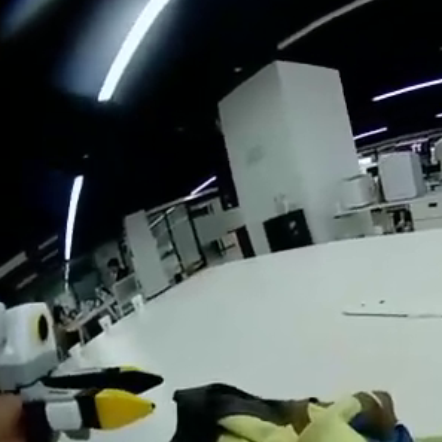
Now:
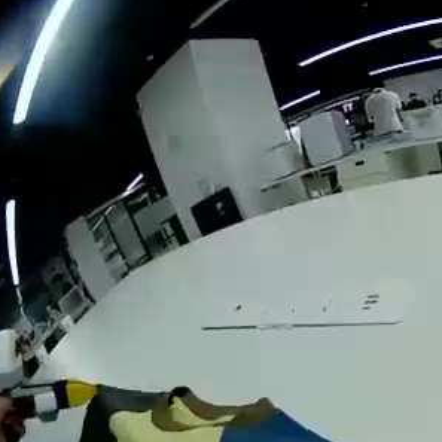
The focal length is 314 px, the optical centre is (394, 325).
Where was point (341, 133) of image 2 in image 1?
[417, 174]
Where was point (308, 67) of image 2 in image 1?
[381, 102]
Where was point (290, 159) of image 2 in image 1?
[365, 192]
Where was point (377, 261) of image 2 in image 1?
out of view
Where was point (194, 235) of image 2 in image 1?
[262, 250]
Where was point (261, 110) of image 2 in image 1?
[338, 139]
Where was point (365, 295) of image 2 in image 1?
out of view
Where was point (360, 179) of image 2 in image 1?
[433, 220]
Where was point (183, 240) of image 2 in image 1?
[249, 253]
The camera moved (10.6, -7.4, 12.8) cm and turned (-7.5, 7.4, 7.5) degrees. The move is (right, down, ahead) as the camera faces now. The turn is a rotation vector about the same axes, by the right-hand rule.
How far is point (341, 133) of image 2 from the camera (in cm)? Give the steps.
Same point in image 1: (417, 174)
Lens distortion: too large to triangulate
Depth by eye ≈ 201.1 cm
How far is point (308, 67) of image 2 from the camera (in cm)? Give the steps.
Same point in image 1: (381, 102)
Lens distortion: too large to triangulate
Depth by eye ≈ 396.4 cm
